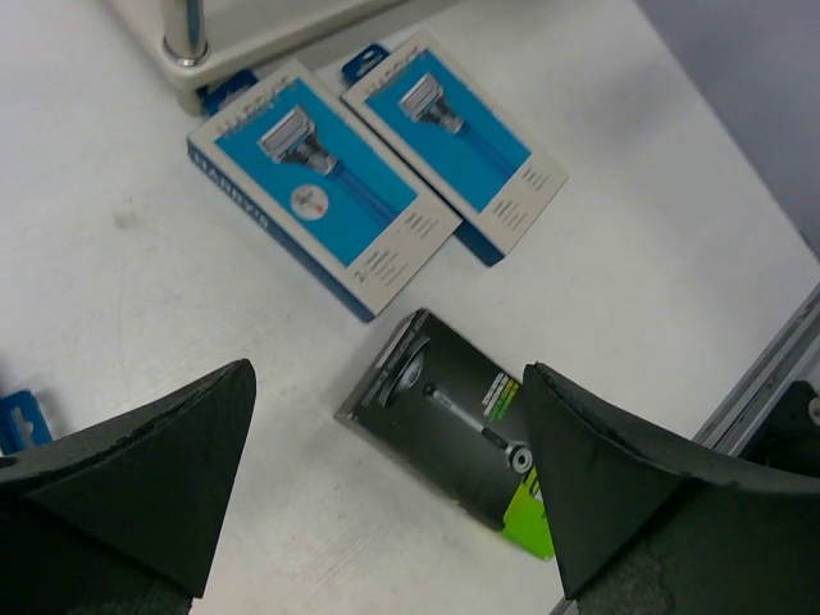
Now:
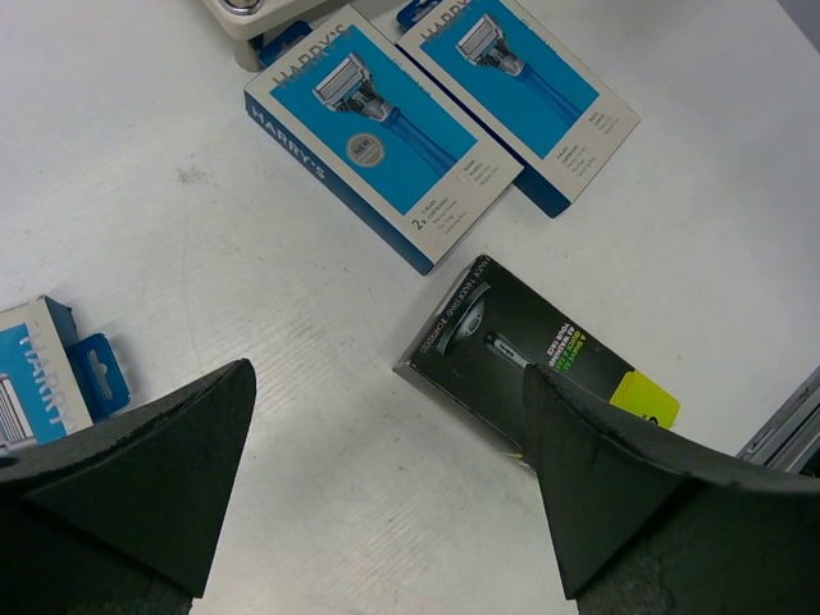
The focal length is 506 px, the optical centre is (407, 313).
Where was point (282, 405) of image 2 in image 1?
hidden
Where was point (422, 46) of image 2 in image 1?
[366, 102]
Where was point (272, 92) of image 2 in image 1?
[216, 142]
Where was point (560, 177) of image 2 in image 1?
[496, 230]
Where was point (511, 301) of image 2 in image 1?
[449, 353]
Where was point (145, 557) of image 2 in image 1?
on the gripper
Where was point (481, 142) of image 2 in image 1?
[421, 196]
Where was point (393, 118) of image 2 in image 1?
[338, 171]
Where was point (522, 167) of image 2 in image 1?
[460, 221]
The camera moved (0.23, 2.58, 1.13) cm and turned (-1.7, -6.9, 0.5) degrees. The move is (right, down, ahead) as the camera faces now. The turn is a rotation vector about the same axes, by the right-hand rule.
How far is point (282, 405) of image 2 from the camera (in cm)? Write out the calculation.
Same point in image 1: hidden, so can't triangulate
Depth by eye ≈ 35.5 cm
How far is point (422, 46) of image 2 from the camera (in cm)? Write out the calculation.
Same point in image 1: (366, 102)
Lens distortion: small
Without the rotation = (366, 102) rotated by (1.7, 6.9, -0.5) degrees = (425, 85)
Disparity in y = 85 − 46 = 39 px
Pixels from centre = 85 − 313 = -228 px
Depth = (focal length × move down − pixels from centre × move ahead) ÷ disparity = (506 × 2.58 − (-228) × 1.13) ÷ 39 = (1305.48 − (-257.64)) ÷ 39 = 1563.12 ÷ 39 = 40.1 cm
